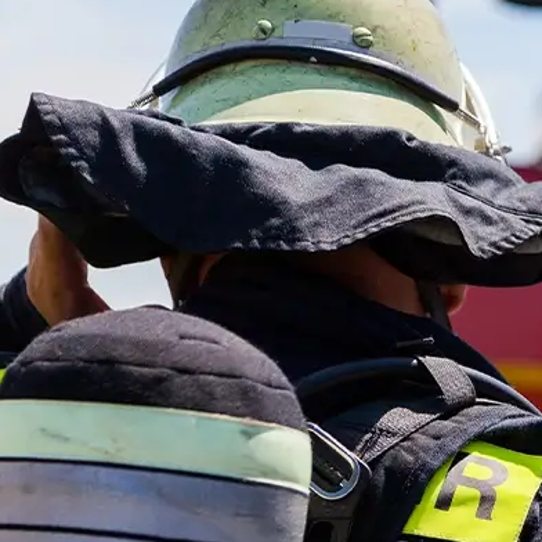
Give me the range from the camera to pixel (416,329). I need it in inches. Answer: Approximately 61.3 in.
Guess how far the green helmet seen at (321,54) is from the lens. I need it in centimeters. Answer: Around 169.8 cm.
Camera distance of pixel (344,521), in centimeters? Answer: Pixel (344,521) sits about 140.5 cm away.
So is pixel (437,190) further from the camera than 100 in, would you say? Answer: no
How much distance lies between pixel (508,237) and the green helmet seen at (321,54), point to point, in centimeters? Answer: That's roughly 21.1 cm.
